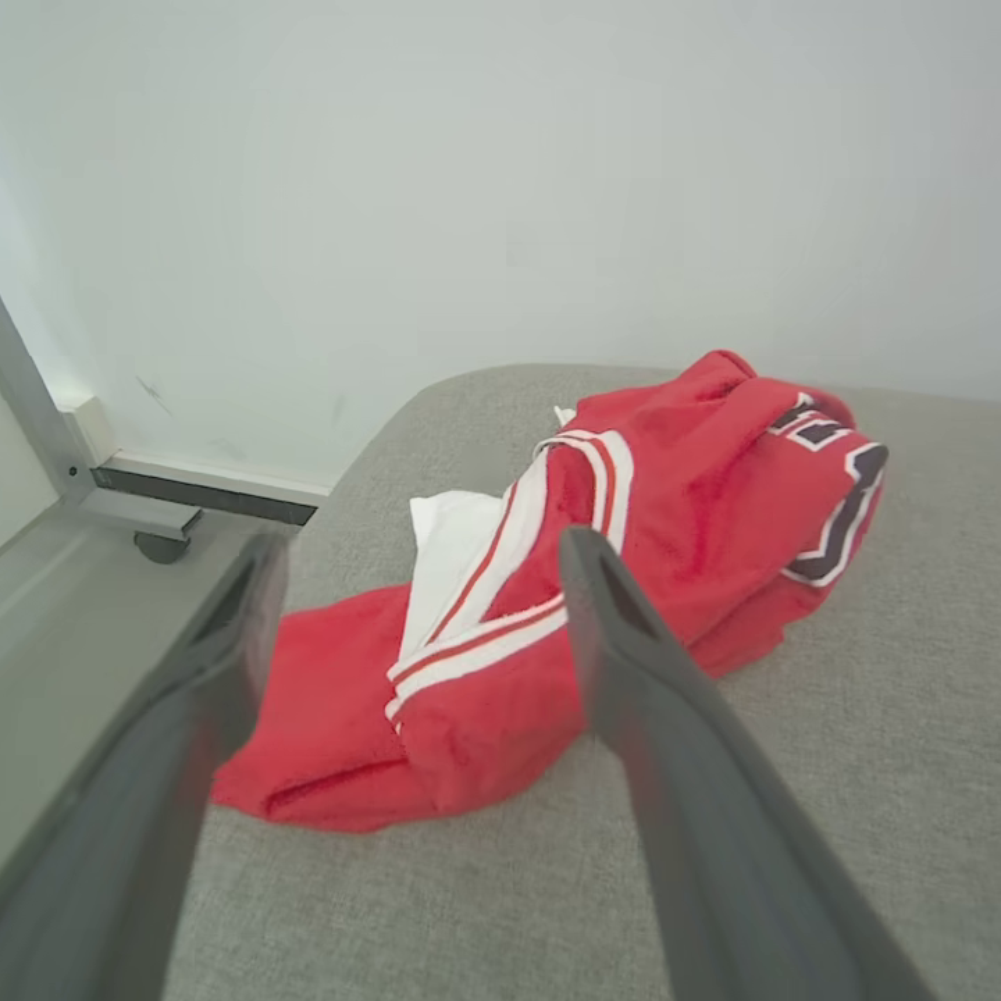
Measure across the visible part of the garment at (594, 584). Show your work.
Real span ~ 23.0 cm
Edges: (273, 819), (841, 404)
Span in pixels = sqrt((841 - 273)**2 + (819 - 404)**2) = 703 px
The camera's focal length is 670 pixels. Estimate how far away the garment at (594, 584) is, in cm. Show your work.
Distance = focal length * real span / span in pixels = 670 * 23.0 / 703 = 21.9 cm
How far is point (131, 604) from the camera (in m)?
0.830
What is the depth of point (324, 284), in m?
0.650
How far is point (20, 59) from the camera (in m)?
0.639
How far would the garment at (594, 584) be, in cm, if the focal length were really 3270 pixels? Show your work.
Distance = focal length * real span / span in pixels = 3270 * 23.0 / 703 = 107.0 cm
